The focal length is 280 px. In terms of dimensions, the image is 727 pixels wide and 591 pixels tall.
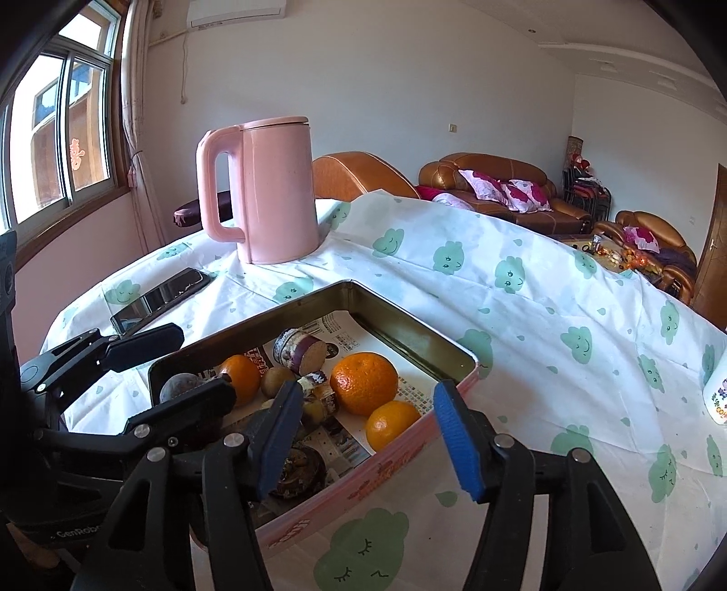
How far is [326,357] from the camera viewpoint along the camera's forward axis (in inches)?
9.26

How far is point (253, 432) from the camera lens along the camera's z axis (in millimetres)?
79

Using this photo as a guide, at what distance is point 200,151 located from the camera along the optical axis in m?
0.260

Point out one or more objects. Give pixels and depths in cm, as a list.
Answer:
- black phone (161, 300): 29.7 cm
- pink kettle (268, 189): 33.5 cm
- pink-sided metal tin (409, 328): 22.1 cm

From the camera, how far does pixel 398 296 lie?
1.005 feet

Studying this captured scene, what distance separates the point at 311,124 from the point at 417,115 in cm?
101.4

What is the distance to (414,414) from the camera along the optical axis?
158mm

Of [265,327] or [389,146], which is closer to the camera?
[265,327]

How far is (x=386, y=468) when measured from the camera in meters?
0.134

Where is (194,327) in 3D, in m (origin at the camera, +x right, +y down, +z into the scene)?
(-0.189, 0.015, 0.263)

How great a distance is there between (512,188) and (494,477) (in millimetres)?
2869

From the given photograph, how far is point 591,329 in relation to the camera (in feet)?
0.844

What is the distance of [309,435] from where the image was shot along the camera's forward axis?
17.6 centimetres

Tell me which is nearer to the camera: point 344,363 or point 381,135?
point 344,363

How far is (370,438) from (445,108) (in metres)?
2.997

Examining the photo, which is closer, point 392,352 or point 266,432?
point 266,432

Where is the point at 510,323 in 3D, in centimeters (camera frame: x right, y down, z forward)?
(15.6, 1.1, 27.6)

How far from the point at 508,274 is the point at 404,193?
962 mm
